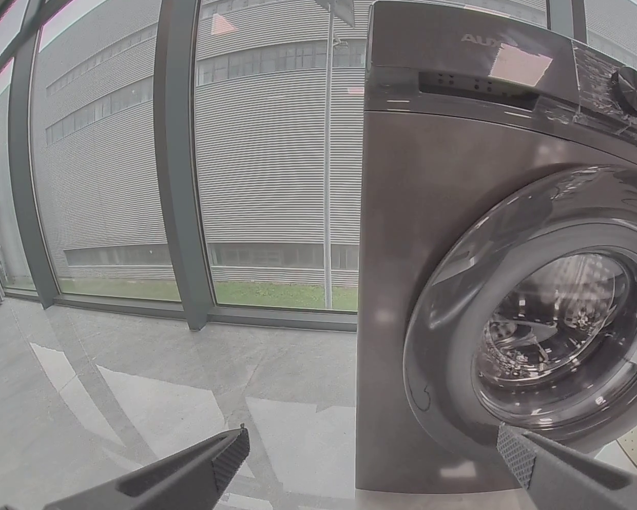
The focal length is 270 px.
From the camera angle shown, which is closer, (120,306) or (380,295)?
(380,295)

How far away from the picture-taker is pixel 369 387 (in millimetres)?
342

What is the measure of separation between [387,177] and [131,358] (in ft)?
4.04

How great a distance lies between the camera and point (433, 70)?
206mm

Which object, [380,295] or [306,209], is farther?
[306,209]

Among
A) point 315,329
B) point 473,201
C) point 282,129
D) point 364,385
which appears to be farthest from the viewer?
point 315,329

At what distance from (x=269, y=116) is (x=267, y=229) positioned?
0.44 meters

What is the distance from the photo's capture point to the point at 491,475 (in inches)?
14.10

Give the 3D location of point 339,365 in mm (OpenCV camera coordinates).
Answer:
(67, 395, 903)

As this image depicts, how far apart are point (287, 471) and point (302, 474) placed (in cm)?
4.0

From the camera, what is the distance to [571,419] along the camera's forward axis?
24.9 cm

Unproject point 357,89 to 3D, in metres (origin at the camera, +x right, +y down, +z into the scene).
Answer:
(0.118, -0.597, 0.888)

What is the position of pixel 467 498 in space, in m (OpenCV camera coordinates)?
(0.321, 0.550, 0.387)

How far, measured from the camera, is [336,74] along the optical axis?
0.89 metres

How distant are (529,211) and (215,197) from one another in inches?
45.10

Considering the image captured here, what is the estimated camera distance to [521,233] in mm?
206

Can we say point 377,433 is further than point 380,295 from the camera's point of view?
Yes

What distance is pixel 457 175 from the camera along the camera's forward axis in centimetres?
23.8

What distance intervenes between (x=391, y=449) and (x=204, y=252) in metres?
1.11

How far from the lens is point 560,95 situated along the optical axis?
0.18m

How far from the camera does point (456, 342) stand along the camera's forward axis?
0.859 ft

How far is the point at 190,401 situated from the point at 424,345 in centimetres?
82.3

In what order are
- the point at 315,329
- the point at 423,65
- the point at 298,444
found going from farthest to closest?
the point at 315,329 → the point at 298,444 → the point at 423,65
